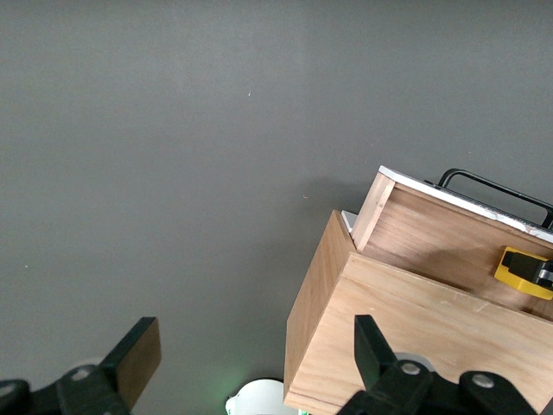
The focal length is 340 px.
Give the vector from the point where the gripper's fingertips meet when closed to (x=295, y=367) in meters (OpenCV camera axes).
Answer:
(0.035, 0.166, 0.322)

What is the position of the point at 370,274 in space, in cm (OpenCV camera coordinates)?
(11.5, 8.0, 42.2)

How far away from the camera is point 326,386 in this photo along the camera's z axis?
1.564 feet

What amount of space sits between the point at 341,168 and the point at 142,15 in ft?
1.367

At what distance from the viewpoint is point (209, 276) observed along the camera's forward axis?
672mm

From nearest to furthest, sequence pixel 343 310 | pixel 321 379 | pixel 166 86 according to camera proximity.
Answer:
pixel 343 310, pixel 321 379, pixel 166 86

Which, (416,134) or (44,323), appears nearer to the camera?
(416,134)

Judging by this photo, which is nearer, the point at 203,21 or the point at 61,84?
the point at 203,21

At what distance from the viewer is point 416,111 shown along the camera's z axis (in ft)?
1.849

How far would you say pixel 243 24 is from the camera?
0.538 metres

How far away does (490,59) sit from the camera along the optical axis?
0.534 m

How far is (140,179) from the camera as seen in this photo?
2.039 feet

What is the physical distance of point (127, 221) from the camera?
647mm

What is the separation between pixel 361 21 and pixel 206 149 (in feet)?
1.084

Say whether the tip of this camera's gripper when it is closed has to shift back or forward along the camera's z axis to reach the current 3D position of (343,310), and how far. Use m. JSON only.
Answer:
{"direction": "forward", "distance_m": 0.275}

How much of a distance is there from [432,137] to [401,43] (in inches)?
6.43

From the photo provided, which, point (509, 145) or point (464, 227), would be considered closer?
point (464, 227)

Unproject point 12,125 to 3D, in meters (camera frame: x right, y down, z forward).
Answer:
(-0.485, -0.155, 0.604)

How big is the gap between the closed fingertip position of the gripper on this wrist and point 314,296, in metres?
0.373

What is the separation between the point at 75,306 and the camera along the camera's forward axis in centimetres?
71.0

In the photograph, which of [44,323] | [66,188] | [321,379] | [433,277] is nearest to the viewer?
[321,379]

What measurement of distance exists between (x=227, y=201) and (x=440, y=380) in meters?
0.544

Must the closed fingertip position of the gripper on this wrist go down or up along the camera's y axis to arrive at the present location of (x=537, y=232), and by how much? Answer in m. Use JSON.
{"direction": "up", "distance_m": 0.036}

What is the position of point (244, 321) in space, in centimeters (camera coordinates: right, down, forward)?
(-7.1, 23.0, 69.9)

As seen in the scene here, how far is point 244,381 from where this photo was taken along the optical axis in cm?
74.5

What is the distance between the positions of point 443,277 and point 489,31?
0.393 meters

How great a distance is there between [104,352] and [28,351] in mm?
178
